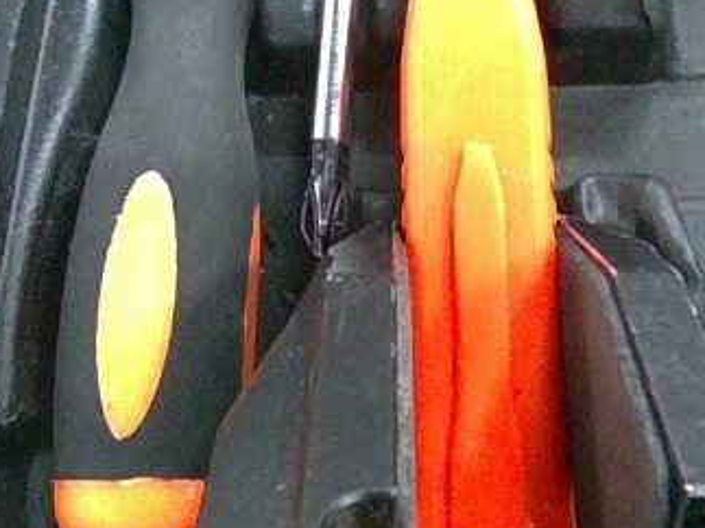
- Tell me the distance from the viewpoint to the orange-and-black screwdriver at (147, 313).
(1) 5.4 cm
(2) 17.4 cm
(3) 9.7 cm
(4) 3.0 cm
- (3)
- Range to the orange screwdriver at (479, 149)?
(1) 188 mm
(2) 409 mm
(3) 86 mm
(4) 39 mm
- (3)
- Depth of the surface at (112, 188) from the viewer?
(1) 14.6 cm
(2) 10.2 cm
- (2)
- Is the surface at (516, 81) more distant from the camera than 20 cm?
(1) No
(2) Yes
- (1)
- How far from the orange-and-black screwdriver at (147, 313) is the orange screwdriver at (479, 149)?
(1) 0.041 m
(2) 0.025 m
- (1)
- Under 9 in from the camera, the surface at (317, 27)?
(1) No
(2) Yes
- (2)
